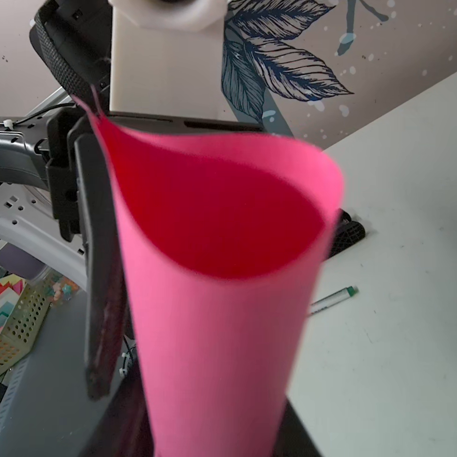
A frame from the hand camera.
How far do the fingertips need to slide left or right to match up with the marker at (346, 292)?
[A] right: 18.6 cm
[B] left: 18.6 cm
A

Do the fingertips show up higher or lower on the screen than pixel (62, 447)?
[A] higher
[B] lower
A

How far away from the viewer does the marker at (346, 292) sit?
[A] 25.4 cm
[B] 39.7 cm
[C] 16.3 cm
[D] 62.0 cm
B

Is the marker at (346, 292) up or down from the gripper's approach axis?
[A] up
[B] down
B

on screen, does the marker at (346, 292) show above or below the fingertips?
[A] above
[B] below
A

